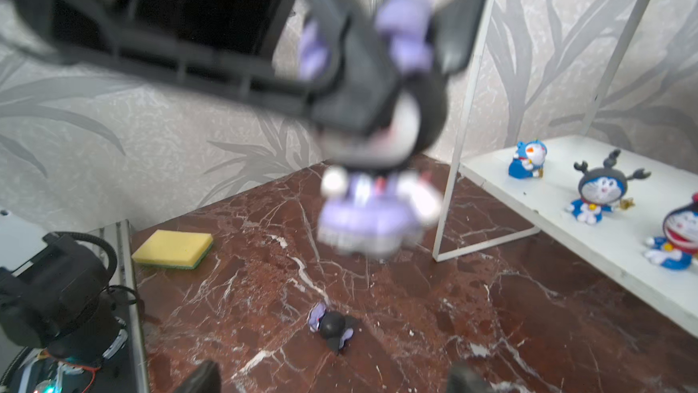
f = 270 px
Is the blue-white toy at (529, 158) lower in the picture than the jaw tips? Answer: No.
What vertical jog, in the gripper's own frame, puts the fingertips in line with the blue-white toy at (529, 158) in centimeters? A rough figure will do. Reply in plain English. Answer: The up/down move of the end effector in its own frame that lines it up with the blue-white toy at (529, 158) is 1 centimeter up.
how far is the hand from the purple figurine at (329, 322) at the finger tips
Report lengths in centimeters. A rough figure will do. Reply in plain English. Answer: Distance from the fingertips to the purple figurine at (329, 322): 25 centimeters.
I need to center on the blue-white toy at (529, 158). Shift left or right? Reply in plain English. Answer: The lateral correction needed for the blue-white toy at (529, 158) is to the right.
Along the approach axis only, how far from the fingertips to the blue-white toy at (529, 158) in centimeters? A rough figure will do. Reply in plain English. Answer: Along the gripper's pointing direction, the blue-white toy at (529, 158) lies ahead of the fingertips by 22 centimeters.
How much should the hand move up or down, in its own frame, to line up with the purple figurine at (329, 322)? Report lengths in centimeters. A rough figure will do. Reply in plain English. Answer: The TCP, moving up or down in gripper coordinates to center on the purple figurine at (329, 322), needs to go 17 centimeters down.
